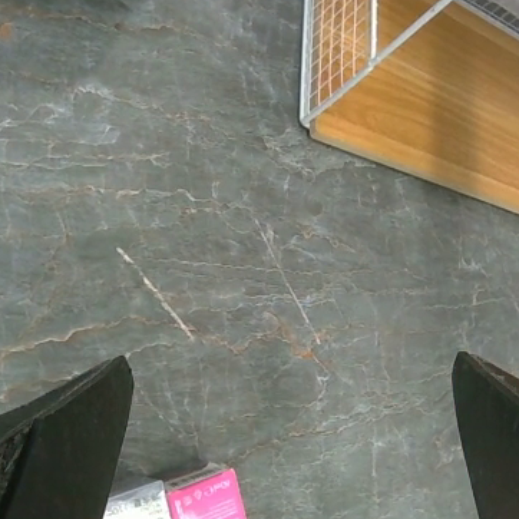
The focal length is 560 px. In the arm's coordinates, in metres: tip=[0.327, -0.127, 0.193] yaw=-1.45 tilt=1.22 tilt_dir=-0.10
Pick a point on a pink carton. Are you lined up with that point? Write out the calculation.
Pink carton: at (205, 499)
Where the gripper would land if lowered vertically: (115, 417)
Error right in the image ≈ 0.040 m
Error up in the image ≈ -0.041 m
Image right, in the arm's axes = (cos(yaw), sin(yaw)) = (cos(-1.45), sin(-1.45)) = (0.121, -0.993)
Image up, in the arm's axes = (-sin(yaw), cos(yaw)) = (0.993, 0.121)
Move = error right × image right + error up × image up = 0.040 × (0.121, -0.993) + (-0.041) × (0.993, 0.121) = (-0.036, -0.045) m
Target = tip + move = (0.327, -0.127) + (-0.036, -0.045) = (0.291, -0.172) m
Distance to move = √((-0.036)² + (-0.045)²) = 0.058 m
Lined up (within 0.02 m)? 0.058 ≥ 0.02, so no
